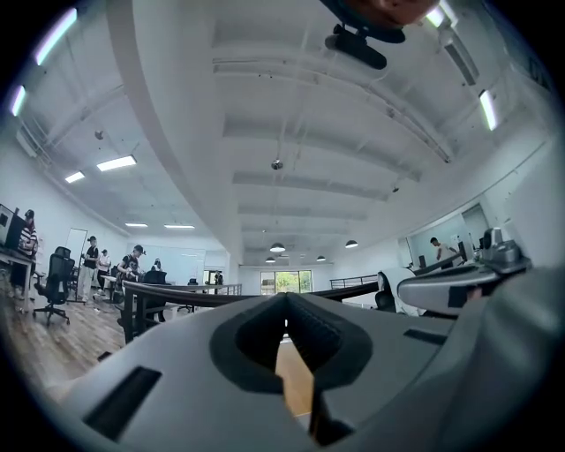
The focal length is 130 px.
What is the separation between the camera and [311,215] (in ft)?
15.331

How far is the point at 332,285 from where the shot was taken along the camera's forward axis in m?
5.401

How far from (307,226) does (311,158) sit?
309.6 cm

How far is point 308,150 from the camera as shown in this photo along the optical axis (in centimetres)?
255.7

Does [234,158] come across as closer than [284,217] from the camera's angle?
Yes

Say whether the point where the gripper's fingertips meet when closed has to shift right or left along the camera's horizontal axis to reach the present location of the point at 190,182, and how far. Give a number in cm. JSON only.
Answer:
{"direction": "left", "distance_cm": 112.0}

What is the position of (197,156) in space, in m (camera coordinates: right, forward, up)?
(-1.079, 1.408, 0.891)

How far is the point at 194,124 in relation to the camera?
1144 millimetres

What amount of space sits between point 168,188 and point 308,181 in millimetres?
3930

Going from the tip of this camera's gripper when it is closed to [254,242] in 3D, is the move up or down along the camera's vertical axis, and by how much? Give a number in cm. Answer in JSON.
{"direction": "down", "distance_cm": 63.5}

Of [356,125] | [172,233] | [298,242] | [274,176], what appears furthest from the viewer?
[298,242]

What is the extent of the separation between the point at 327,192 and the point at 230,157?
9.281ft

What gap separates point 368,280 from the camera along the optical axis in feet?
14.762

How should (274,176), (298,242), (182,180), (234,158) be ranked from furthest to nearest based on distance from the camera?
(298,242), (274,176), (234,158), (182,180)

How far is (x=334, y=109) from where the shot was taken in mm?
1697

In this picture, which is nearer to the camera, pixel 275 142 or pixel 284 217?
pixel 275 142

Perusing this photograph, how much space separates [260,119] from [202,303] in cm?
268.6

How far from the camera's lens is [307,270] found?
574.5cm

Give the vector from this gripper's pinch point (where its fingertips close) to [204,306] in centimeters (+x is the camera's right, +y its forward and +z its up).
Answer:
(-49.5, 57.8, -44.8)

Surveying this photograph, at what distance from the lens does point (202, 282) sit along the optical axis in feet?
13.111

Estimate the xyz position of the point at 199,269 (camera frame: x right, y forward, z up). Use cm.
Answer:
(-286.7, 408.8, -150.3)

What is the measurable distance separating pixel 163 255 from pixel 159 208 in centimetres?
169.8

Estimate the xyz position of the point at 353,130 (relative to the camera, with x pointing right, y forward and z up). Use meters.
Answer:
(1.365, 2.041, 1.854)

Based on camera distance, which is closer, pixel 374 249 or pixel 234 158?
pixel 234 158

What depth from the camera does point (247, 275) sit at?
5.281 m

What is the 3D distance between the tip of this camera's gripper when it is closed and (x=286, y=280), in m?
5.778

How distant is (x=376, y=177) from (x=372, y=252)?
10.244ft
